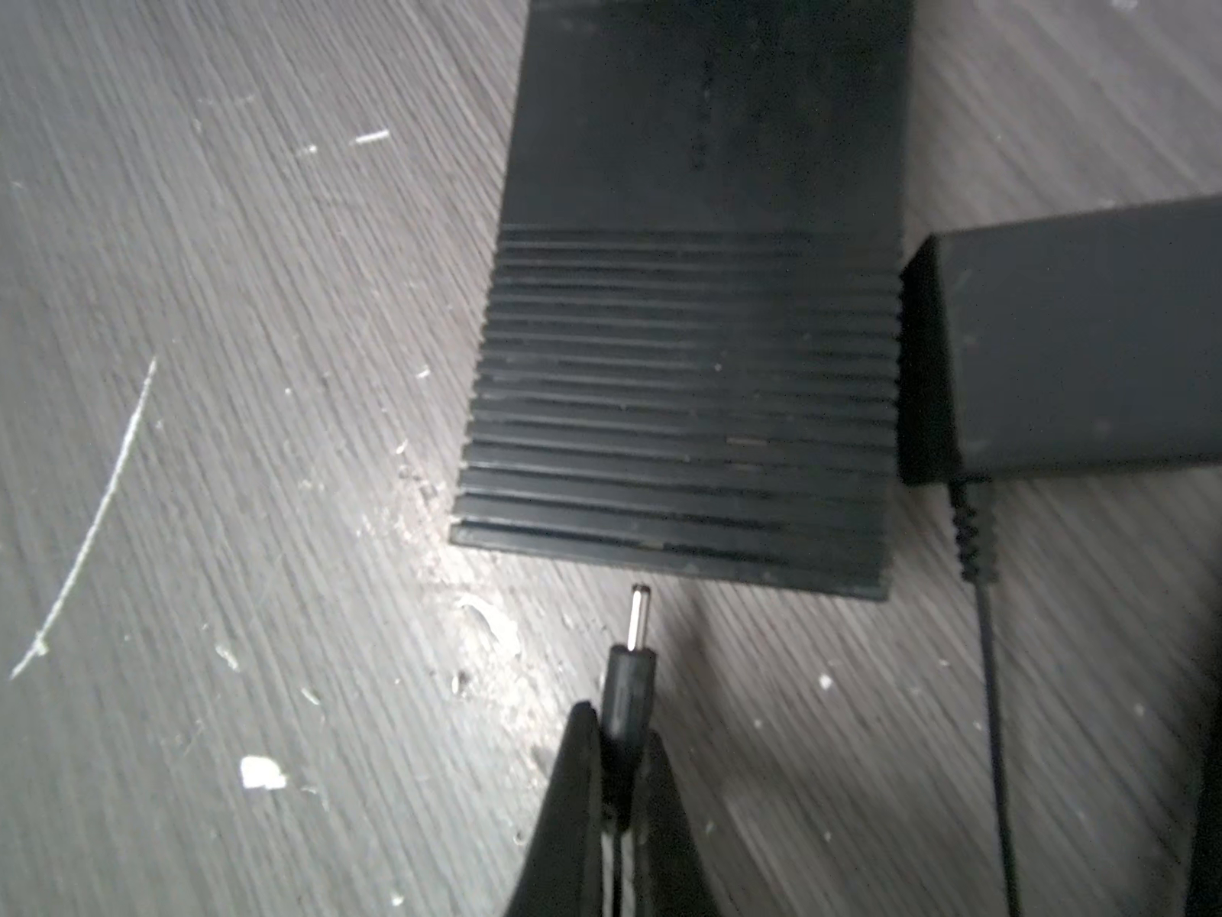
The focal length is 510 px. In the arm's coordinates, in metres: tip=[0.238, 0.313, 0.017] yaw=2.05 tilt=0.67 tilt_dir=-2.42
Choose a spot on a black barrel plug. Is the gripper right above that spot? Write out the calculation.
Black barrel plug: at (628, 675)
Spot straight below the gripper: (636, 755)
Error right in the image ≈ 0.002 m
Error up in the image ≈ 0.016 m
Image right, in the arm's axes = (cos(yaw), sin(yaw)) = (cos(2.05), sin(2.05)) = (-0.461, 0.887)
Image up, in the arm's axes = (-sin(yaw), cos(yaw)) = (-0.887, -0.461)
Move = error right × image right + error up × image up = 0.002 × (-0.461, 0.887) + 0.016 × (-0.887, -0.461) = (-0.015, -0.006) m
New position = tip + move = (0.238, 0.313) + (-0.015, -0.006) = (0.223, 0.307) m
Length of the move = √((-0.015)² + (-0.006)²) = 0.016 m
Lined up (within 0.02 m)? 0.016 < 0.02, so yes
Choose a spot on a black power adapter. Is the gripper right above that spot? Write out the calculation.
Black power adapter: at (1131, 334)
Spot straight below the gripper: (636, 755)
Error right in the image ≈ 0.074 m
Error up in the image ≈ 0.062 m
Image right, in the arm's axes = (cos(yaw), sin(yaw)) = (cos(2.05), sin(2.05)) = (-0.461, 0.887)
Image up, in the arm's axes = (-sin(yaw), cos(yaw)) = (-0.887, -0.461)
Move = error right × image right + error up × image up = 0.074 × (-0.461, 0.887) + 0.062 × (-0.887, -0.461) = (-0.089, 0.037) m
New position = tip + move = (0.238, 0.313) + (-0.089, 0.037) = (0.149, 0.350) m
Length of the move = √((-0.089)² + 0.037²) = 0.096 m
Lined up (within 0.02 m)? 0.096 ≥ 0.02, so no
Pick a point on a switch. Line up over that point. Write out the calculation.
Switch: at (687, 398)
Spot straight below the gripper: (636, 755)
Error right in the image ≈ 0.012 m
Error up in the image ≈ 0.057 m
Image right, in the arm's axes = (cos(yaw), sin(yaw)) = (cos(2.05), sin(2.05)) = (-0.461, 0.887)
Image up, in the arm's axes = (-sin(yaw), cos(yaw)) = (-0.887, -0.461)
Move = error right × image right + error up × image up = 0.012 × (-0.461, 0.887) + 0.057 × (-0.887, -0.461) = (-0.056, -0.016) m
New position = tip + move = (0.238, 0.313) + (-0.056, -0.016) = (0.182, 0.297) m
Length of the move = √((-0.056)² + (-0.016)²) = 0.058 m
Lined up before the move (within 0.02 m)? 0.058 ≥ 0.02, so no
